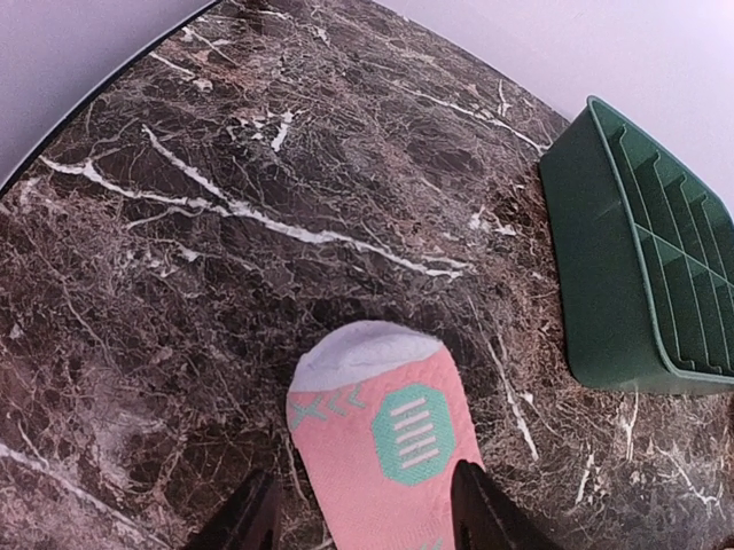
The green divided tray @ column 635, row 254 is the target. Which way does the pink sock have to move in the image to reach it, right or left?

right

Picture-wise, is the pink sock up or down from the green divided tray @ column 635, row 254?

down

